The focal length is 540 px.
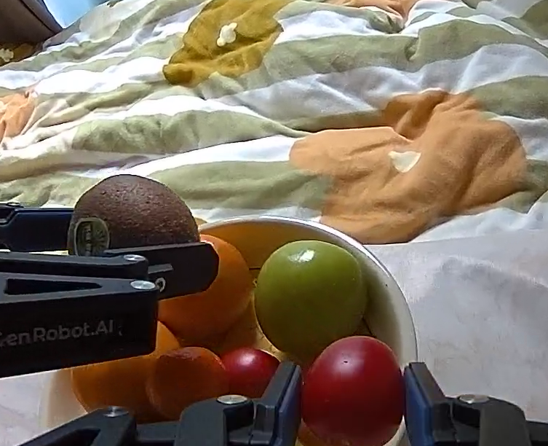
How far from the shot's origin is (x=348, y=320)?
0.25 meters

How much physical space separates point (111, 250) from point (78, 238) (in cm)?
2.1

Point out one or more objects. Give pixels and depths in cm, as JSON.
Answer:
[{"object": "cream bowl", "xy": [399, 309], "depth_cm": 23.8}, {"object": "small red tomato", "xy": [249, 372], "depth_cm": 22.2}, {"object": "rumpled striped duvet", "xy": [340, 90], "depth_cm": 73.6}, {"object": "green apple", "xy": [311, 296], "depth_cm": 24.5}]

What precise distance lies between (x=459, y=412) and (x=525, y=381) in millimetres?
157

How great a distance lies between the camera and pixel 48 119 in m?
1.01

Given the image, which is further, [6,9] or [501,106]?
[6,9]

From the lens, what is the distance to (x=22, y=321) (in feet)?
0.38

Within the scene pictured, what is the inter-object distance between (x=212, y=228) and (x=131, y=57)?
0.85 m

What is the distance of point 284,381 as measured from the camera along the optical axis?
126 millimetres

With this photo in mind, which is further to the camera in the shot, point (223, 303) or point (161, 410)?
point (223, 303)

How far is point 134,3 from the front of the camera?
1.20 meters

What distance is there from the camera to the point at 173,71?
0.95 m

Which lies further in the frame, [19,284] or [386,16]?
[386,16]

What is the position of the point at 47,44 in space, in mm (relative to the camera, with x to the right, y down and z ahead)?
(-684, -527, 1459)

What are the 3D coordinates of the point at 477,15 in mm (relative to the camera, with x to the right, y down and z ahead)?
(308, -330, 766)

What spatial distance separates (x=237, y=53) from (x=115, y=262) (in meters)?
0.79

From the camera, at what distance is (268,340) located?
28.5cm

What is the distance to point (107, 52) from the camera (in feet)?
3.85
